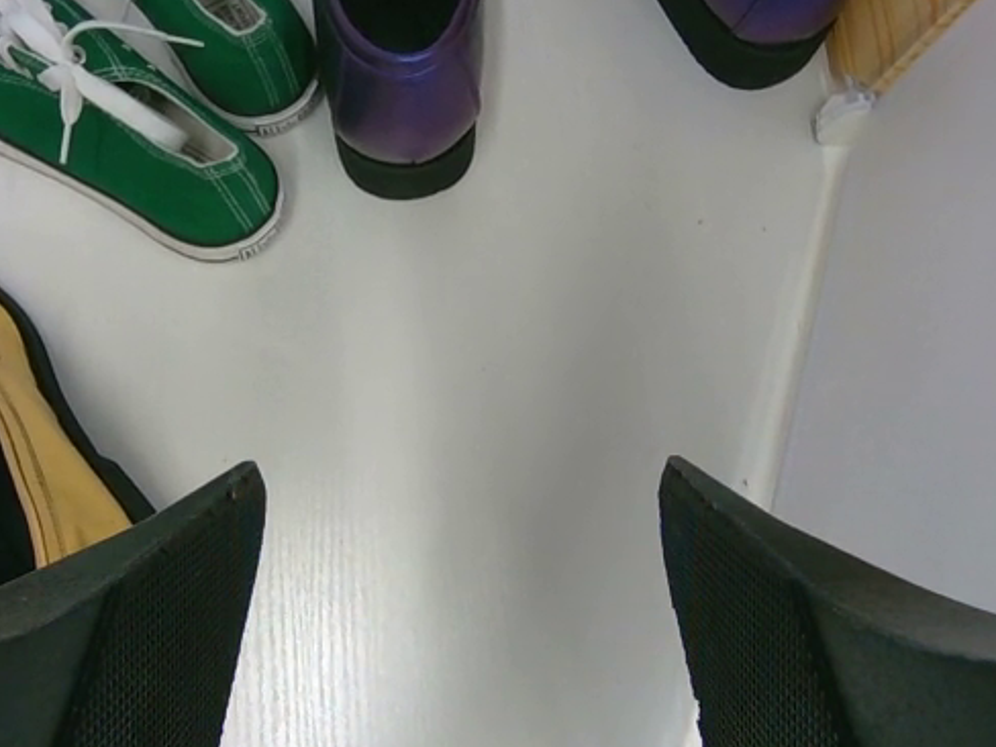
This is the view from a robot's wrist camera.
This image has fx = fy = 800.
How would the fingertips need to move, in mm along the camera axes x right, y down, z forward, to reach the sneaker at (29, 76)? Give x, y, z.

(-198, -156, 214)

